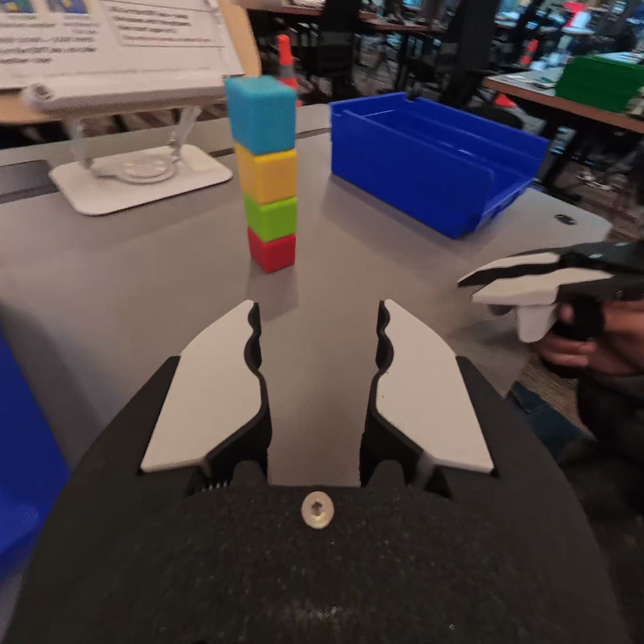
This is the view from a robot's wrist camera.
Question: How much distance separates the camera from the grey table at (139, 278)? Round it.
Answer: 12 inches

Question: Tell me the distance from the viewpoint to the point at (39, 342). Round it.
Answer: 9 inches

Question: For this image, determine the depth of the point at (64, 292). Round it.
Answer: 11 inches

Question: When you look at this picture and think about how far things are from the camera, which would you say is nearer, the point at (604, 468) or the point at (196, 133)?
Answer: the point at (604, 468)

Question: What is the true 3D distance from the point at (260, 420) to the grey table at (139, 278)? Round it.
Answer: 12 inches

